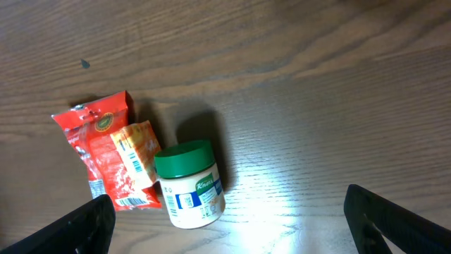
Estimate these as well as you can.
Turn this photo 90° to the right: does the jar end up above or below the red packet at (93, 120)?

below

If an outpainting tool extended the scene outward past the jar, away from the red packet at (93, 120), which border would grow, left or right?

right

Trimming the image upward from its lower edge, which of the red packet at (93, 120) or the jar is the last to be trimmed off?

the red packet

